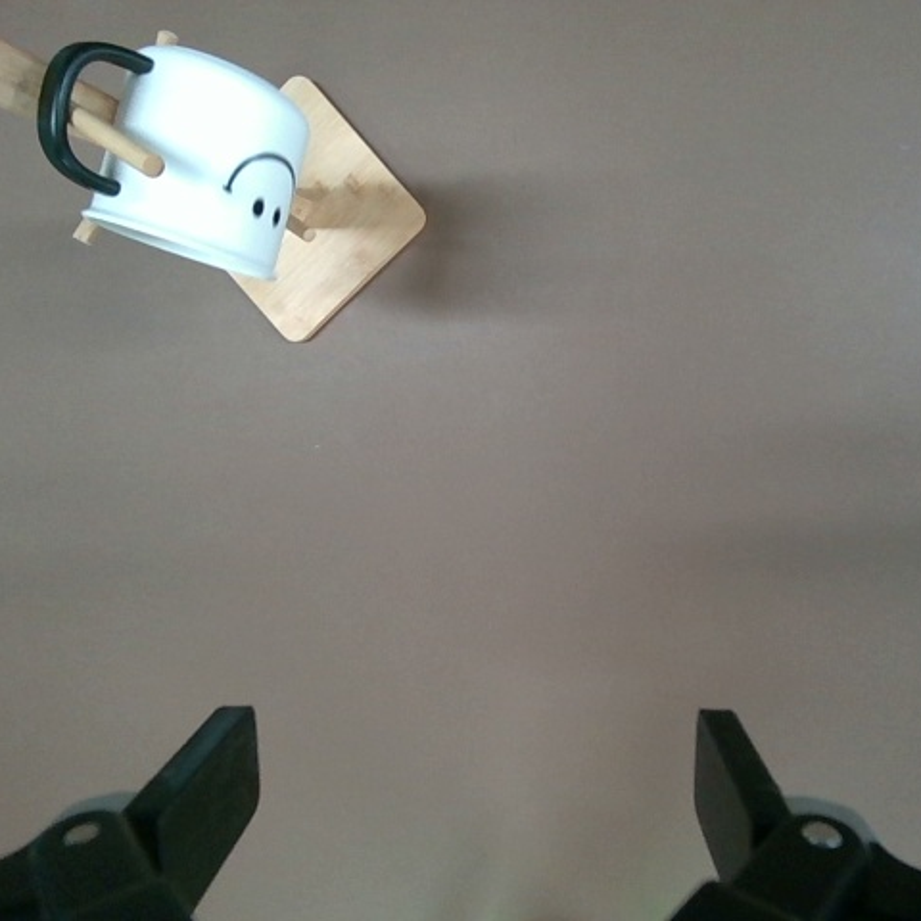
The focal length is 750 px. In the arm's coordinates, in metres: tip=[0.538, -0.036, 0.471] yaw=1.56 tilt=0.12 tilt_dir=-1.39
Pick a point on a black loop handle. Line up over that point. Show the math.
Black loop handle: pixel (64, 71)
Spot straight below the gripper: (580, 478)
Offset right in the image ≈ -0.201 m
Offset up in the image ≈ 0.216 m
Image right, in the arm's axes = (cos(yaw), sin(yaw)) = (cos(1.56), sin(1.56)) = (0.011, 1.000)
Image up, in the arm's axes = (-sin(yaw), cos(yaw)) = (-1.000, 0.011)
Move = offset right × image right + offset up × image up = -0.201 × (0.011, 1.000) + 0.216 × (-1.000, 0.011) = (-0.218, -0.199) m
Target = tip + move = (0.538, -0.036) + (-0.218, -0.199) = (0.320, -0.235) m
Length of the move = √((-0.218)² + (-0.199)²) = 0.295 m
Lined up before moving (within 0.02 m)? 0.295 ≥ 0.02, so no
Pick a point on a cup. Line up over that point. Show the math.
Cup: pixel (231, 135)
Spot straight below the gripper: (580, 478)
Offset right in the image ≈ -0.147 m
Offset up in the image ≈ 0.198 m
Image right, in the arm's axes = (cos(yaw), sin(yaw)) = (cos(1.56), sin(1.56)) = (0.011, 1.000)
Image up, in the arm's axes = (-sin(yaw), cos(yaw)) = (-1.000, 0.011)
Move = offset right × image right + offset up × image up = -0.147 × (0.011, 1.000) + 0.198 × (-1.000, 0.011) = (-0.200, -0.145) m
Target = tip + move = (0.538, -0.036) + (-0.200, -0.145) = (0.338, -0.181) m
Length of the move = √((-0.200)² + (-0.145)²) = 0.247 m
Lined up before moving (within 0.02 m)? 0.247 ≥ 0.02, so no
